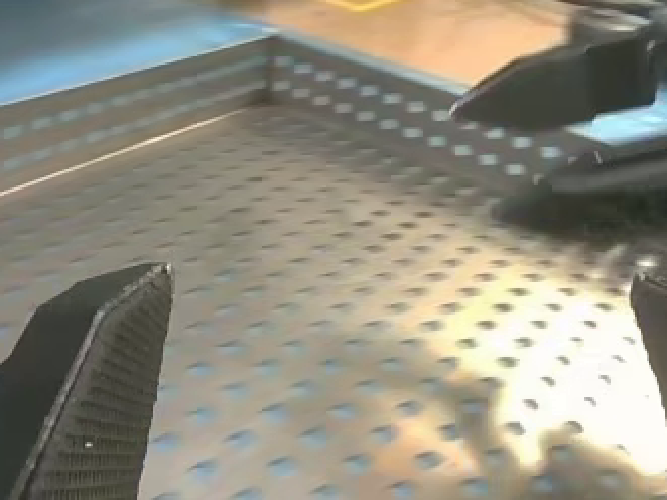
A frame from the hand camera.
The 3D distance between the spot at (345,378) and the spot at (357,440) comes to 1.0 in.
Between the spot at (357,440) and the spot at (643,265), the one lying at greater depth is the spot at (643,265).
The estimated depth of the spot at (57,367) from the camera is 3.0 in.
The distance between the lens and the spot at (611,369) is 10.8 in.
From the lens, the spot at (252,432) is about 8.9 in away.
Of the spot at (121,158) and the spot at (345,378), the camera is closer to the spot at (345,378).
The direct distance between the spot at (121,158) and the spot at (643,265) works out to 9.2 in.
